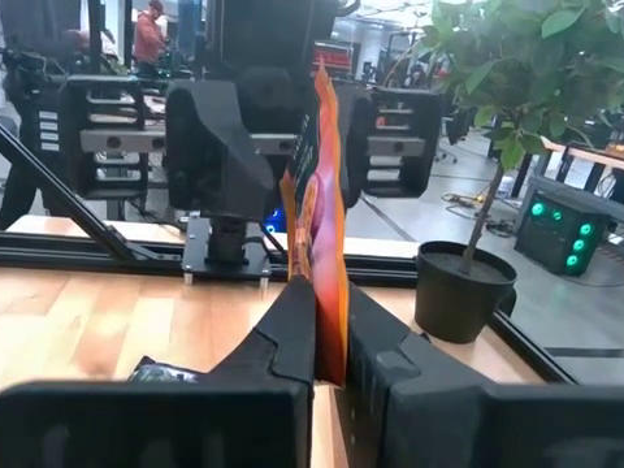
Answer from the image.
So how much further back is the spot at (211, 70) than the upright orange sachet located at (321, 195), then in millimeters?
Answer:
~114 millimetres
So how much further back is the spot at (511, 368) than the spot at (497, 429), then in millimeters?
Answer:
~493 millimetres
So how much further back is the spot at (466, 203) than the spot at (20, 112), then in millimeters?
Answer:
~2336 millimetres
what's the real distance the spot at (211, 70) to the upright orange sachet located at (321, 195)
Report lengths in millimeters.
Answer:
~147 millimetres
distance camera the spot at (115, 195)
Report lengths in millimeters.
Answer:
~205 millimetres
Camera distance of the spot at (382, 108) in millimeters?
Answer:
~224 millimetres
